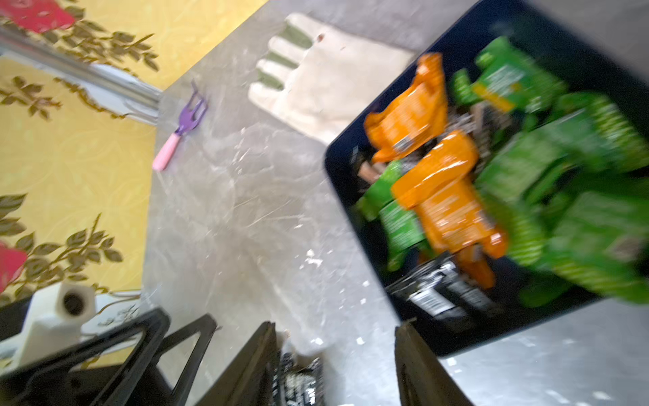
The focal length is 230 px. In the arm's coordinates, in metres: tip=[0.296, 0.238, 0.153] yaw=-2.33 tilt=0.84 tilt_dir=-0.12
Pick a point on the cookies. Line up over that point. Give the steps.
Cookies: at (445, 196)
Where the gripper would land: (400, 296)
Gap right in the image ~ 0.034 m
Gap up in the image ~ 0.070 m
Image right, in the arm's axes = (cos(yaw), sin(yaw)) = (cos(-2.33), sin(-2.33)) = (-0.688, -0.725)
Image up, in the arm's axes = (-sin(yaw), cos(yaw)) = (0.725, -0.688)
Move = gap right * image right + gap up * image up = 0.034 * (-0.688, -0.725) + 0.070 * (0.725, -0.688) = (0.027, -0.073) m
Target = tip + move = (0.296, 0.238) + (0.027, -0.073) = (0.323, 0.165) m
Distance to move = sqrt(0.027**2 + (-0.073)**2) = 0.078 m
Already lined up (within 0.02 m)? 0.078 >= 0.02, so no
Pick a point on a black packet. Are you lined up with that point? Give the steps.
Black packet: at (298, 381)
Where the gripper would land: (400, 296)
Gap right in the image ~ -0.130 m
Gap up in the image ~ -0.103 m
Image right, in the arm's axes = (cos(yaw), sin(yaw)) = (cos(-2.33), sin(-2.33)) = (-0.688, -0.725)
Image up, in the arm's axes = (-sin(yaw), cos(yaw)) = (0.725, -0.688)
Move = gap right * image right + gap up * image up = -0.130 * (-0.688, -0.725) + (-0.103) * (0.725, -0.688) = (0.015, 0.165) m
Target = tip + move = (0.296, 0.238) + (0.015, 0.165) = (0.311, 0.403) m
Distance to move = sqrt(0.015**2 + 0.165**2) = 0.166 m
Lined up (within 0.02 m)? 0.166 >= 0.02, so no
